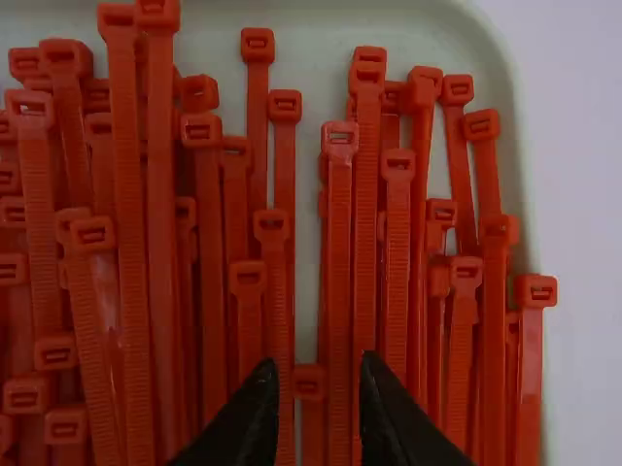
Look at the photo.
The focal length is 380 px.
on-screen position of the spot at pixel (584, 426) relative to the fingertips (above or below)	below
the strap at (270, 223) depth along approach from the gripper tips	2.3 cm
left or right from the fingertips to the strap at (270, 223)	left
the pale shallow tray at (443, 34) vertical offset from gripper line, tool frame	up 7.7 cm
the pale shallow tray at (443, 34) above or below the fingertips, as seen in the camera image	above
